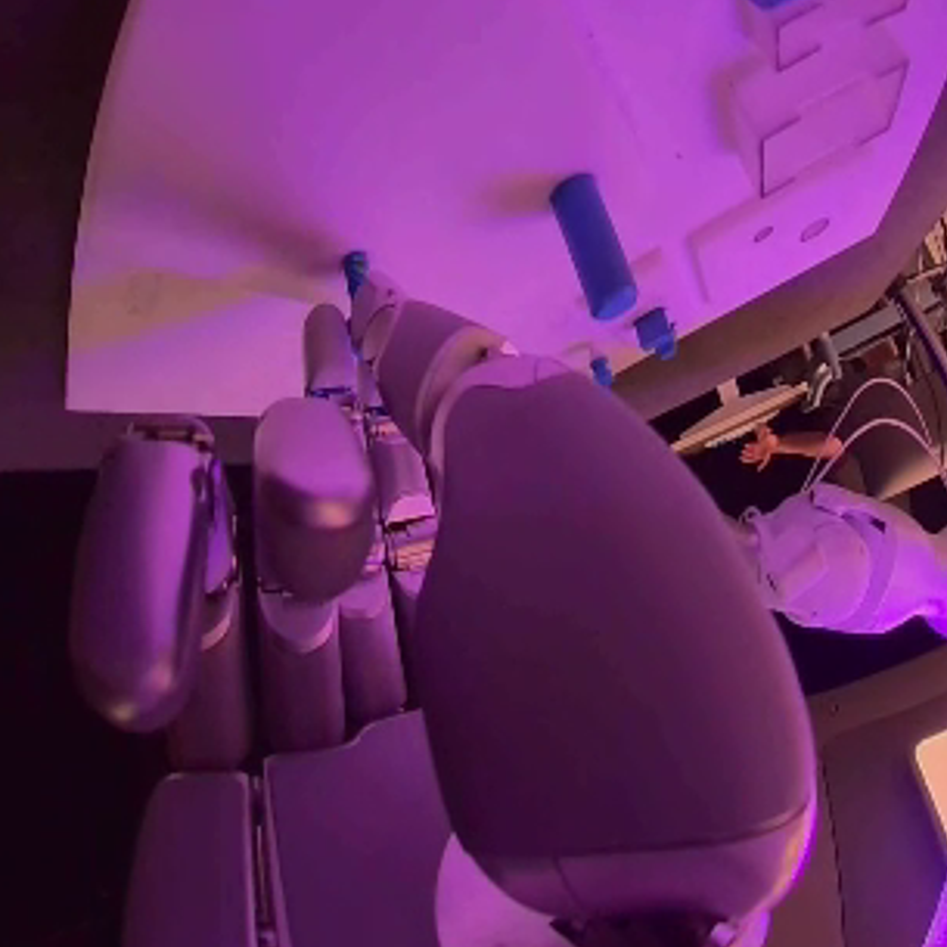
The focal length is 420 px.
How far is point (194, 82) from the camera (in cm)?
6.6
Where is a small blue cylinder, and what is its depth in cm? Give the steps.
Location: (610, 287)
Edges: (569, 177), (619, 314)
Size in the image = sqrt((619 - 569)**2 + (314 - 177)**2) = 146 px
Actual size ~ 4.2 cm
Distance from the camera = focal length * actual size / size in the image = 420 * 4.2 / 146 = 12.1 cm
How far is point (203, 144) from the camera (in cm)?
8.1
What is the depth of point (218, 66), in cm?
6.6
